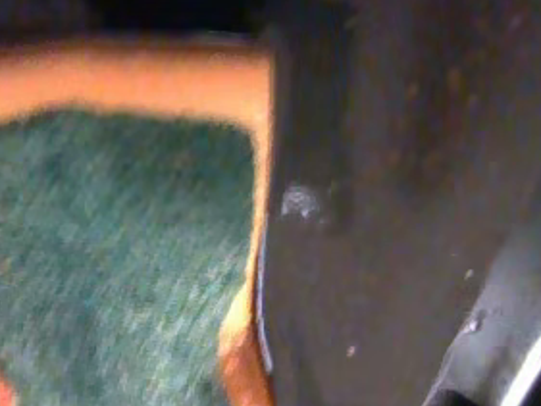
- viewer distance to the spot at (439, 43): 10.9 cm
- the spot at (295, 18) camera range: 10.3 cm
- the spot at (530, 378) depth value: 15.2 cm
